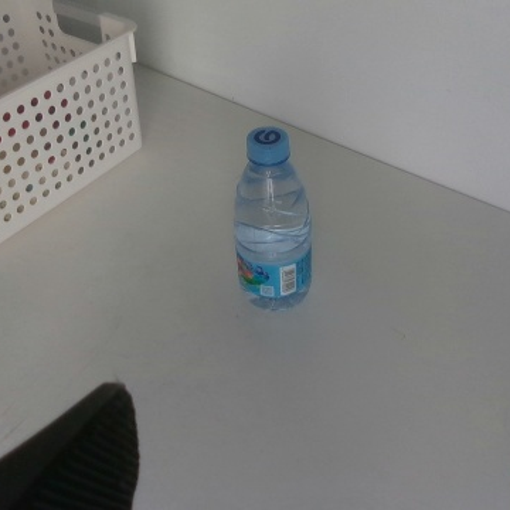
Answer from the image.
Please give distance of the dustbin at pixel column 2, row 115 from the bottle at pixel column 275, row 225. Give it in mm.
roughly 268 mm
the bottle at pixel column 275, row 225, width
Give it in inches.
Something like 2.3 in.
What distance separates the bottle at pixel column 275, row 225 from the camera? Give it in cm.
It's 48.1 cm away.
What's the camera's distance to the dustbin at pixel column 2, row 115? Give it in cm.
It's 55.5 cm away.
